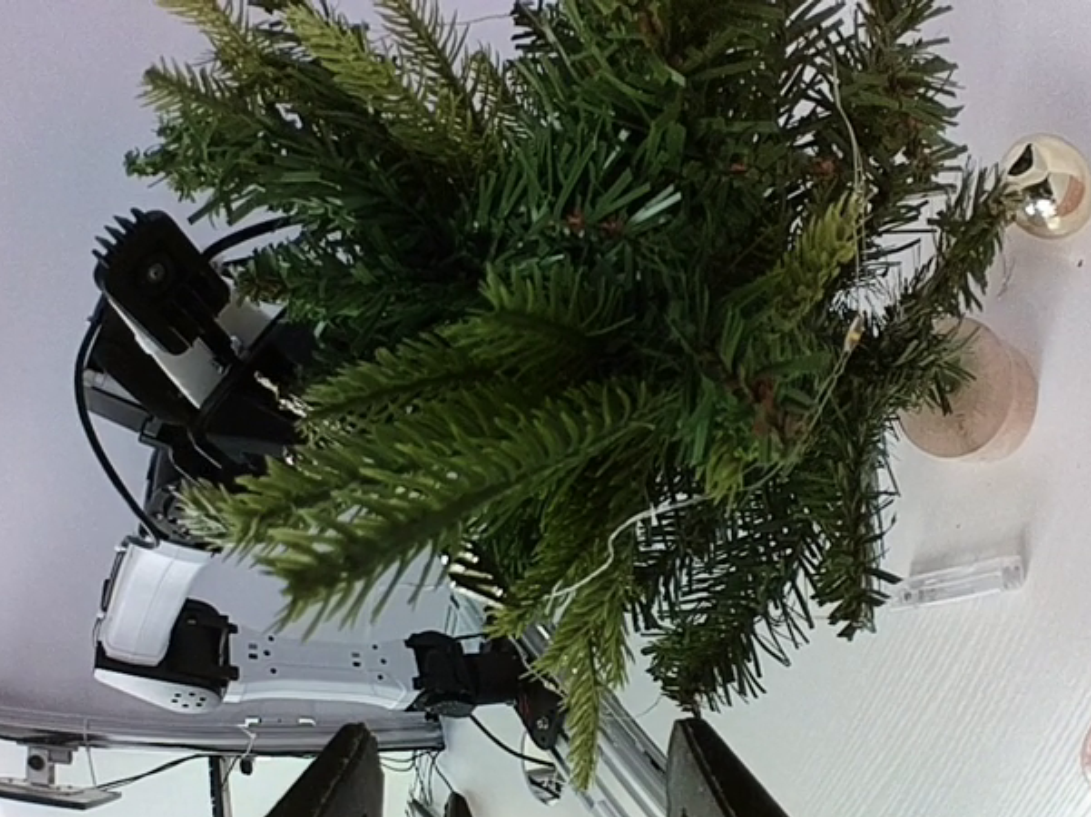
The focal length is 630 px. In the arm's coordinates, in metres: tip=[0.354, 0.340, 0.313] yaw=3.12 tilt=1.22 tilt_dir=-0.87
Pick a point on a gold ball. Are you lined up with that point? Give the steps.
Gold ball: pixel (1046, 171)
Going straight down, the gripper lands at: (1048, 618)
Error right in the image ≈ 0.075 m
Error up in the image ≈ 0.210 m
Image right, in the arm's axes = (cos(yaw), sin(yaw)) = (cos(3.12), sin(3.12)) = (-1.000, 0.022)
Image up, in the arm's axes = (-sin(yaw), cos(yaw)) = (-0.022, -1.000)
Move = error right · image right + error up · image up = 0.075 · (-1.000, 0.022) + 0.210 · (-0.022, -1.000) = (-0.080, -0.208) m
Target = tip + move = (0.354, 0.340) + (-0.080, -0.208) = (0.274, 0.132) m
Length of the move = √((-0.080)² + (-0.208)²) = 0.223 m
Lined up (within 0.02 m)? 0.223 ≥ 0.02, so no
